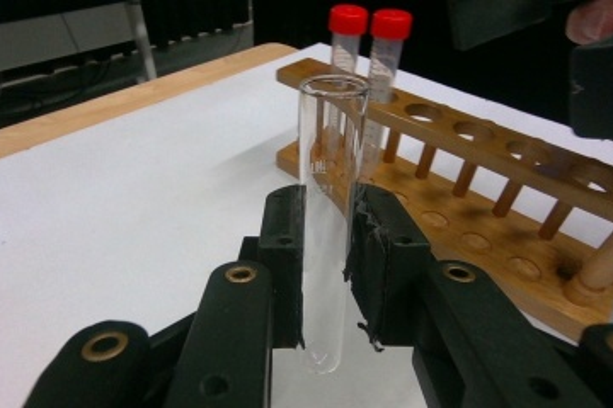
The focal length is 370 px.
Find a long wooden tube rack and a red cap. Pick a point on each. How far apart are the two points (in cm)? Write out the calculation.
Long wooden tube rack: at (557, 276), depth ≈ 22.0 cm
Red cap: at (346, 21), depth ≈ 20.8 cm
Gap across the image ≈ 19.5 cm
Depth gap = 22.0 - 20.8 = 1.2 cm
Straight-line distance = √(gap across the image² + depth gap²) = √(19.5² + 1.2²) = 19.5 cm
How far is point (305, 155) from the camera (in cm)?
7.4
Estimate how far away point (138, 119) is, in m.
0.370
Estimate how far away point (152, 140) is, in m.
0.343
